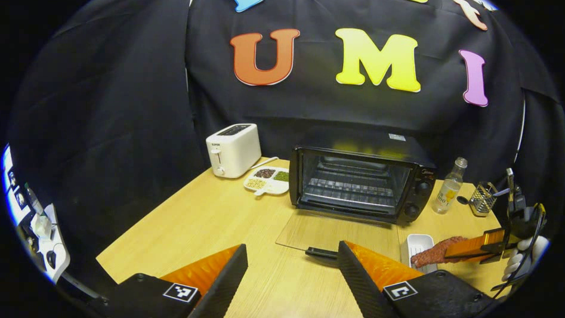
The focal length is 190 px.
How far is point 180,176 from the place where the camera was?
0.809 metres

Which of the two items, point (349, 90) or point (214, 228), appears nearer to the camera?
point (214, 228)

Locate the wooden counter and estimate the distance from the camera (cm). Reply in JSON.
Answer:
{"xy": [200, 228], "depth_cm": 41.2}

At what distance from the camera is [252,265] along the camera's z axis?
0.322 metres

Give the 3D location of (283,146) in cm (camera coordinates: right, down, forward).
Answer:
(0.2, -5.9, 78.5)

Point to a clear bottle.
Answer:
(449, 193)

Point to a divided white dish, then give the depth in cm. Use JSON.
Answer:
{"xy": [268, 180], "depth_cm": 59.2}

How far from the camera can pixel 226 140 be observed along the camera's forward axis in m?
0.557

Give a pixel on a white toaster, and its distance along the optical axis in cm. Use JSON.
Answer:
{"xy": [233, 150], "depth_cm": 57.3}

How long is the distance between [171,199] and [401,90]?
0.910m

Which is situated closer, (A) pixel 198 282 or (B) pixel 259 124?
(A) pixel 198 282

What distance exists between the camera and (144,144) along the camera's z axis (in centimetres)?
62.5

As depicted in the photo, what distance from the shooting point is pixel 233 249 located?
129mm

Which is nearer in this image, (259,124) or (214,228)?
(214,228)

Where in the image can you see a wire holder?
[482,200]

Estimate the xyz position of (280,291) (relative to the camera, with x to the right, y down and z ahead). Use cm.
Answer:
(-0.9, 26.7, 26.3)

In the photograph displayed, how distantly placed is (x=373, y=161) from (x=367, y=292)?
12.72 inches

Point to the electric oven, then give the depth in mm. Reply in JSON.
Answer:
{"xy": [361, 187], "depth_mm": 482}

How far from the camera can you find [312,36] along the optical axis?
0.585m

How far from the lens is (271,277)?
293mm

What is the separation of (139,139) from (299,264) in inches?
29.19

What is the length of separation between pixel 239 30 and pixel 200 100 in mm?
400

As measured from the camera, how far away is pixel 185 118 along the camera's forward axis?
0.763 m
